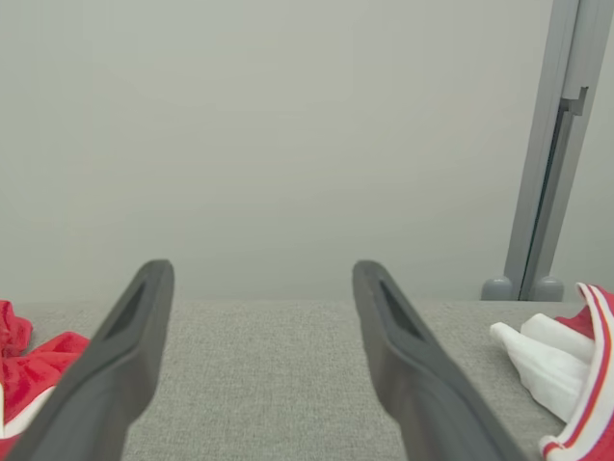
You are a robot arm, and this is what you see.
The camera sees pixel (20,298) at a depth of 74.5 cm.
The extra depth of pixel (198,452) over pixel (108,448) is 18.0 cm.
Going straight from pixel (337,26) to pixel (274,226) covers 27.4 cm.
The distance from the camera to pixel (274,226) is 67.8 cm.
From where the picture was taken, pixel (337,26) is about 57.5 cm away.
